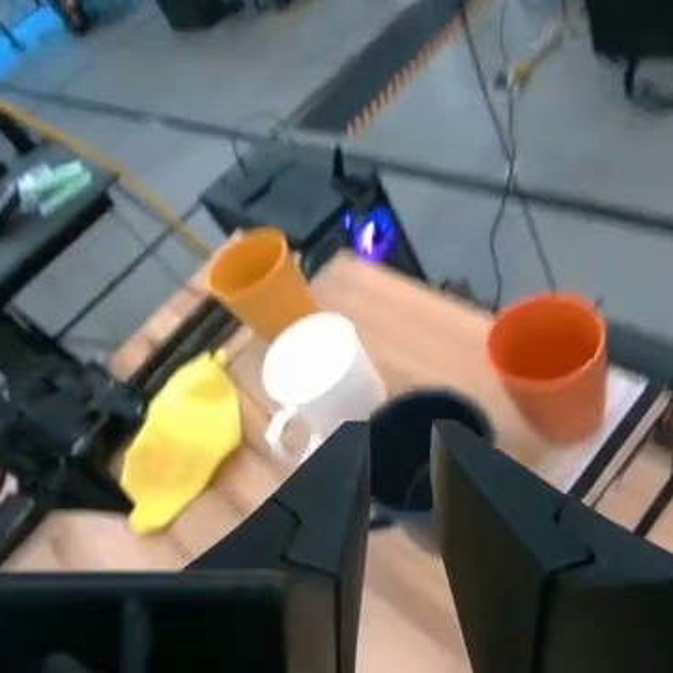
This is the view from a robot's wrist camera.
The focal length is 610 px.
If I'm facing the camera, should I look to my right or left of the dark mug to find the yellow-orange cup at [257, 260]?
Right

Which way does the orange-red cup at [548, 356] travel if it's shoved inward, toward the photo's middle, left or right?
Left

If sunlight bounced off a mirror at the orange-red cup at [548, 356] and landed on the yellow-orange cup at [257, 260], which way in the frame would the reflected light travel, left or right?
Left

